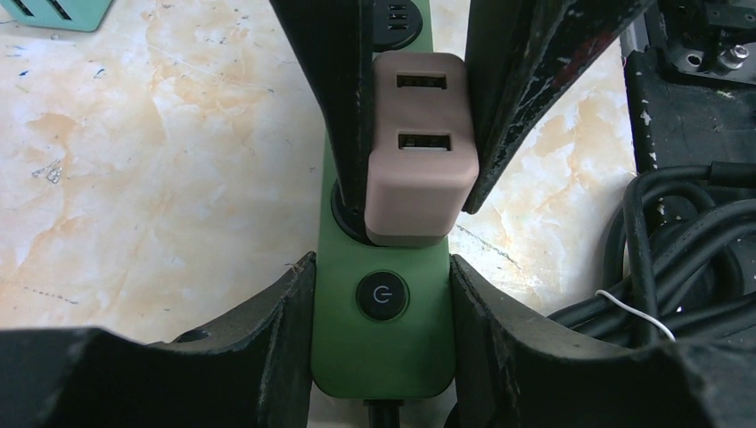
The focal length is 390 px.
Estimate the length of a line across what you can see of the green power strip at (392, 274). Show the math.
Actual size ≈ 4.4 cm
Edges: (317, 270), (447, 277)
Apparent size = sqrt((447 - 317)^2 + (277 - 270)^2) = 130 px
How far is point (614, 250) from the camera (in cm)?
16.7
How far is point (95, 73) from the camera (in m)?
0.189
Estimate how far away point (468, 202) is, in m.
0.106
